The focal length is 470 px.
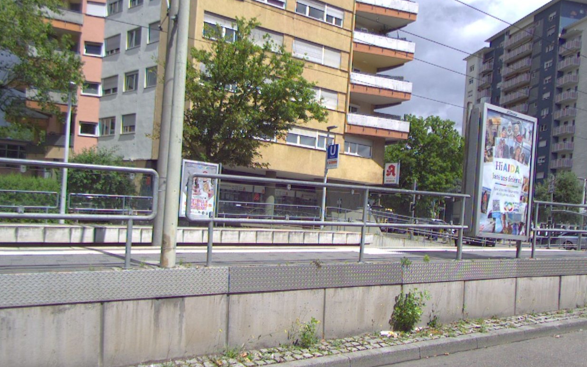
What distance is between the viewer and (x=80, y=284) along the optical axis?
12.8ft

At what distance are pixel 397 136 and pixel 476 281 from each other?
2912 centimetres

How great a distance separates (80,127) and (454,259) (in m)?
36.9

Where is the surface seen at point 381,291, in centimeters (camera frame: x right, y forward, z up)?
(109, 574, -128)

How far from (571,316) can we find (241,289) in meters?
5.42

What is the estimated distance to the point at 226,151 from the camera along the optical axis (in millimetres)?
25539

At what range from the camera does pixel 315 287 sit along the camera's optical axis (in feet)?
17.2

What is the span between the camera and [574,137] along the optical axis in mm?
80529

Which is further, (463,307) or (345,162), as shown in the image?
(345,162)

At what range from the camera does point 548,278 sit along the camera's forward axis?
7715 millimetres

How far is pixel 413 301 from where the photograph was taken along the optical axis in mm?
5958

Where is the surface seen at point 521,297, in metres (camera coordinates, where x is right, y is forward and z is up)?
(3.55, 7.30, -1.71)

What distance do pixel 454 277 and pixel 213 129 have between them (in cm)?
1915

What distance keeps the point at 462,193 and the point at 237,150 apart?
2068 centimetres

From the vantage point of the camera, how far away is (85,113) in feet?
110

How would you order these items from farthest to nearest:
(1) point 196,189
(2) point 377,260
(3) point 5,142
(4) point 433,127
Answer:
(3) point 5,142 > (4) point 433,127 > (1) point 196,189 > (2) point 377,260

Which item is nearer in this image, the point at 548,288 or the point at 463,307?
the point at 463,307

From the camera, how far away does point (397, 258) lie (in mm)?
5968

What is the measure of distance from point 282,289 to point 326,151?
14.1m

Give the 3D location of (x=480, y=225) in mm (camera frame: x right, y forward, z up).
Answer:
(2734, 6914, -600)

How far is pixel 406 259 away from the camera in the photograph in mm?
5925

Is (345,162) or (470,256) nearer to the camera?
(470,256)

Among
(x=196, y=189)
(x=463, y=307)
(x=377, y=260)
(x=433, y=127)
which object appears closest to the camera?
(x=377, y=260)
